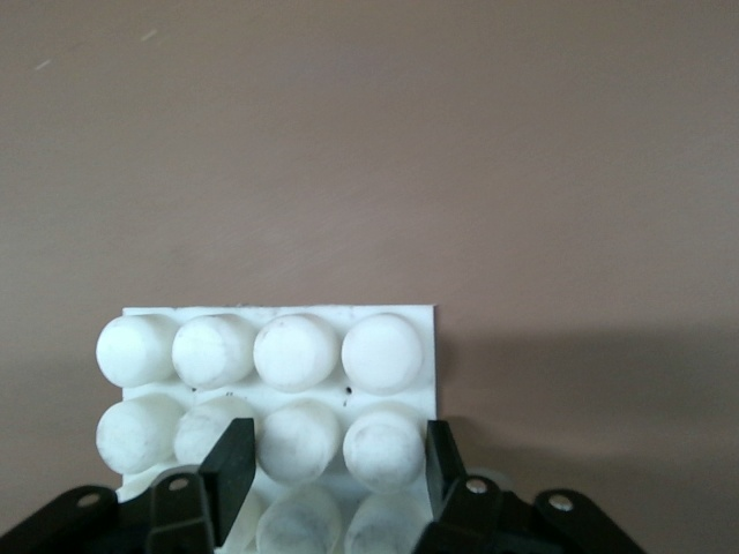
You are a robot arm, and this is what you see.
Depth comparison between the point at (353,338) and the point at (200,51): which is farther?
point at (200,51)
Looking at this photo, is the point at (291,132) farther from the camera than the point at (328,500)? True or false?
True.
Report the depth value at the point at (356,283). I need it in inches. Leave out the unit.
6.8
